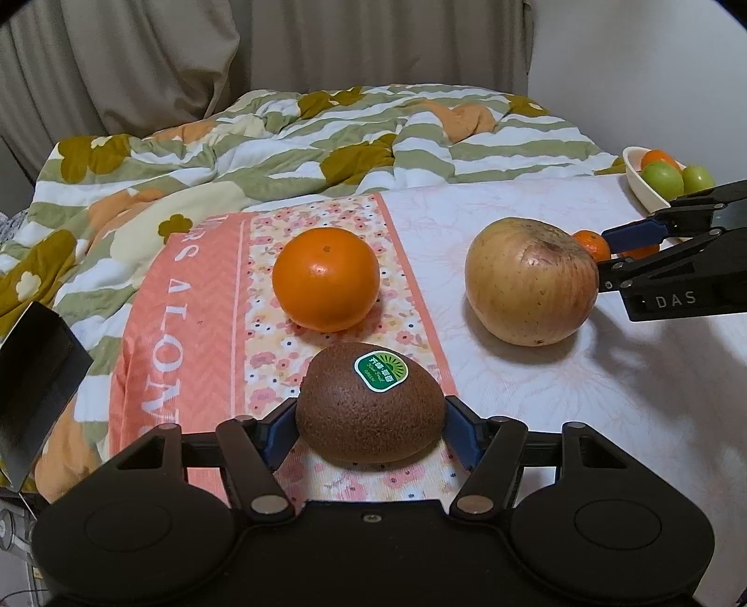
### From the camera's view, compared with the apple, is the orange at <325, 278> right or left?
Left

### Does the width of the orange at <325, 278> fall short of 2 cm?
No

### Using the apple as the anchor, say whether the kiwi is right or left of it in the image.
Left

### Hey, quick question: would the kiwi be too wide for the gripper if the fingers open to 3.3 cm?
Yes

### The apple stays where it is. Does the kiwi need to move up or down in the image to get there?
Up

